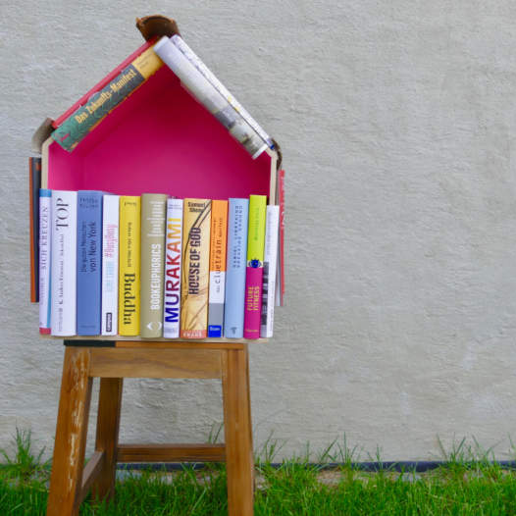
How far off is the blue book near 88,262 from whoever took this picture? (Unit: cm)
79.6

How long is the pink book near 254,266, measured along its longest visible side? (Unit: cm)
21.5

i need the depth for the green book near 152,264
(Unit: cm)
79.7

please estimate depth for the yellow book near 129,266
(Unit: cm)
80.2

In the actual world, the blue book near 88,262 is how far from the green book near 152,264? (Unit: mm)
94

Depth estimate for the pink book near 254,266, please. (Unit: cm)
81.6

